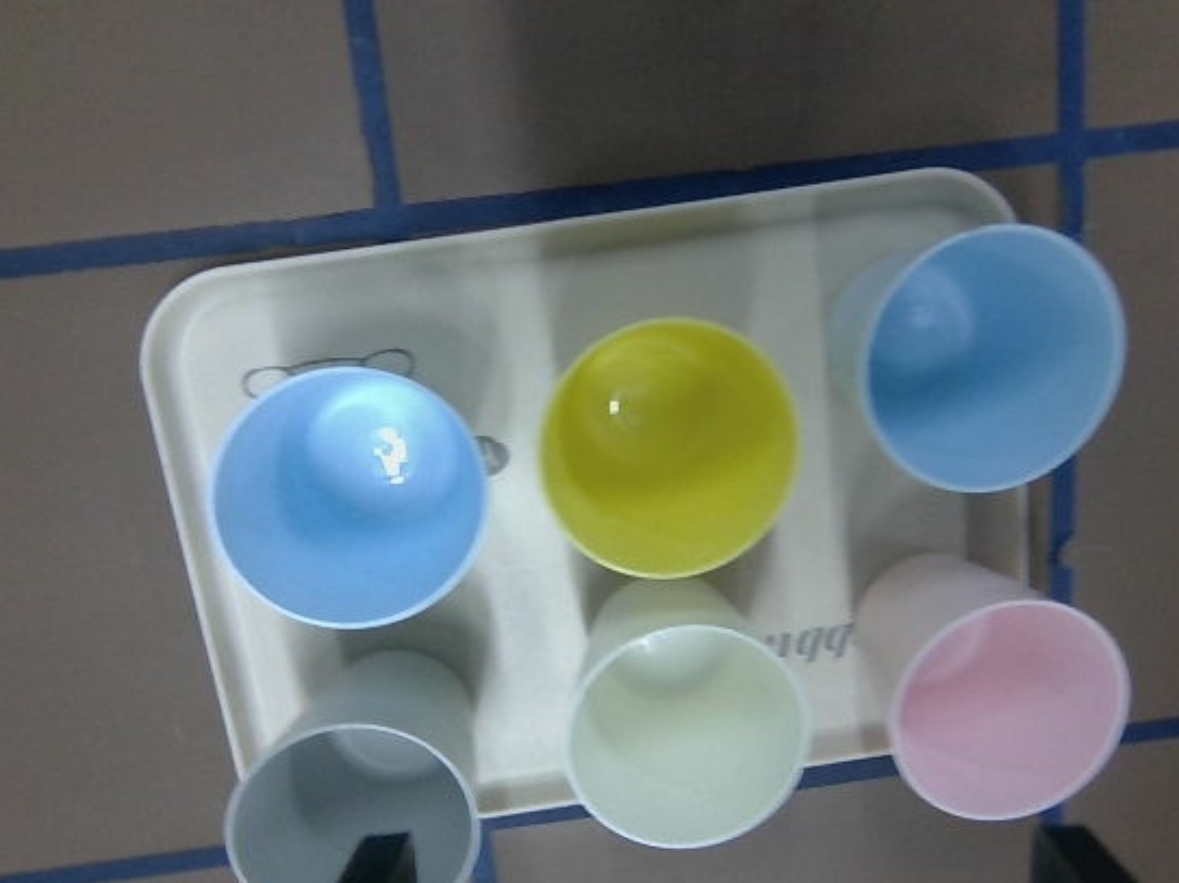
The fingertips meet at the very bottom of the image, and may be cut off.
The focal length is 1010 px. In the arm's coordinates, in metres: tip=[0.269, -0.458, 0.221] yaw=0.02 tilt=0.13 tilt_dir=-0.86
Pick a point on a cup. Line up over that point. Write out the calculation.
Cup: pixel (978, 346)
Spot straight below the gripper: (629, 521)
Gap right in the picture ≈ 0.117 m
Gap up in the picture ≈ 0.065 m
Picture right, in the arm's axes = (cos(yaw), sin(yaw)) = (cos(0.02), sin(0.02)) = (1.000, 0.020)
Picture up, in the arm's axes = (-sin(yaw), cos(yaw)) = (-0.020, 1.000)
Move = gap right * picture right + gap up * picture up = 0.117 * (1.000, 0.020) + 0.065 * (-0.020, 1.000) = (0.116, 0.067) m
New position = tip + move = (0.269, -0.458) + (0.116, 0.067) = (0.385, -0.391) m
Length of the move = sqrt(0.116^2 + 0.067^2) = 0.134 m
Lined up before the move (within 0.02 m)? 0.134 >= 0.02, so no
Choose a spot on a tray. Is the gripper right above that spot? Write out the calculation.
Tray: pixel (476, 313)
Spot straight below the gripper: (629, 521)
Gap right in the picture ≈ -0.051 m
Gap up in the picture ≈ 0.079 m
Picture right, in the arm's axes = (cos(yaw), sin(yaw)) = (cos(0.02), sin(0.02)) = (1.000, 0.020)
Picture up, in the arm's axes = (-sin(yaw), cos(yaw)) = (-0.020, 1.000)
Move = gap right * picture right + gap up * picture up = -0.051 * (1.000, 0.020) + 0.079 * (-0.020, 1.000) = (-0.053, 0.078) m
New position = tip + move = (0.269, -0.458) + (-0.053, 0.078) = (0.216, -0.380) m
Length of the move = sqrt((-0.053)^2 + 0.078^2) = 0.094 m
Lined up (within 0.02 m)? 0.094 >= 0.02, so no
